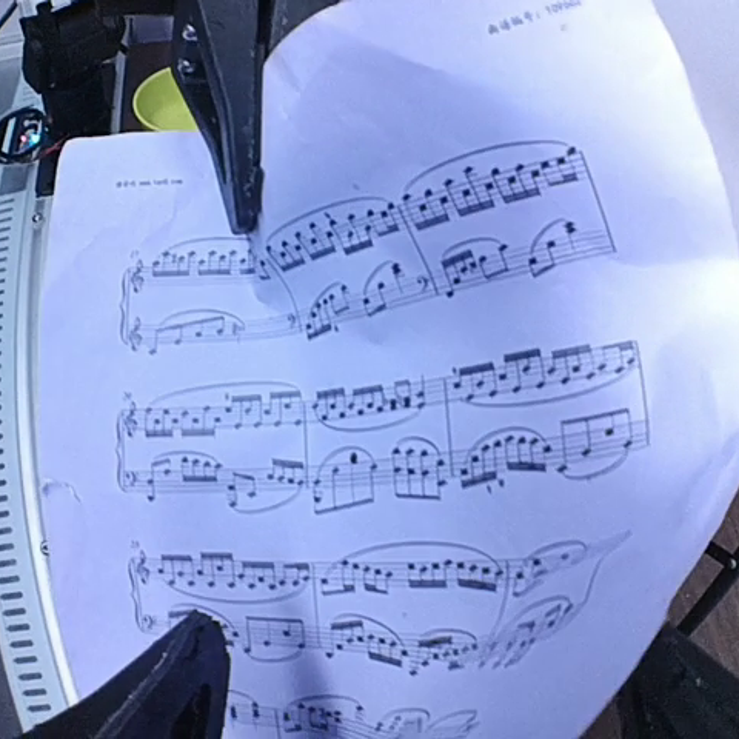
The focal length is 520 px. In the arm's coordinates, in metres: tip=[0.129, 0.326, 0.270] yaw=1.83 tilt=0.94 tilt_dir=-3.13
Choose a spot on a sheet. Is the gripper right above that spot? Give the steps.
Sheet: at (430, 430)
Going straight down, the gripper lands at: (390, 641)
Gap right in the image ≈ 0.008 m
Gap up in the image ≈ 0.052 m
Image right, in the arm's axes = (cos(yaw), sin(yaw)) = (cos(1.83), sin(1.83)) = (-0.256, 0.967)
Image up, in the arm's axes = (-sin(yaw), cos(yaw)) = (-0.967, -0.256)
Move = gap right * image right + gap up * image up = 0.008 * (-0.256, 0.967) + 0.052 * (-0.967, -0.256) = (-0.052, -0.006) m
Target = tip + move = (0.129, 0.326) + (-0.052, -0.006) = (0.077, 0.320) m
Length of the move = sqrt((-0.052)^2 + (-0.006)^2) = 0.052 m
Lined up (within 0.02 m)? 0.052 >= 0.02, so no
